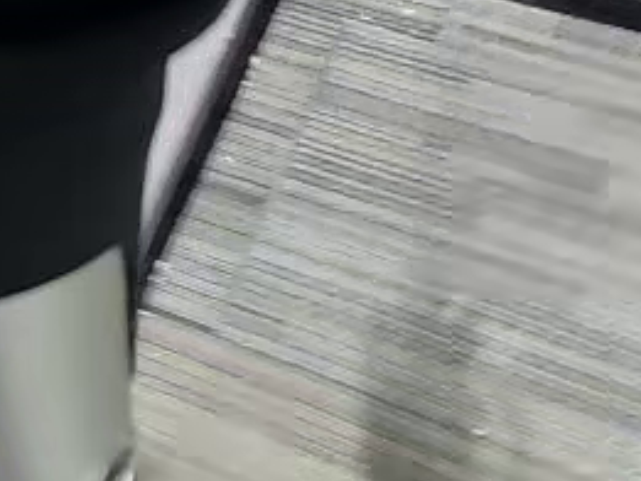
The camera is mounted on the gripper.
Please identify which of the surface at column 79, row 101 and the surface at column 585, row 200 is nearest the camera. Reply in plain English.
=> the surface at column 79, row 101
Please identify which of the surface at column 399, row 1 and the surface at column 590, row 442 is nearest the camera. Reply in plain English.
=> the surface at column 590, row 442
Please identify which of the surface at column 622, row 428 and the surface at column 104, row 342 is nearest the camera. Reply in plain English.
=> the surface at column 104, row 342
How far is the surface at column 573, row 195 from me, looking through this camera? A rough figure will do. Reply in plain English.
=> Roughly 648mm.
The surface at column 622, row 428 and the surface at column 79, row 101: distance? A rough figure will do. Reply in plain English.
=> About 612mm, straight-line.
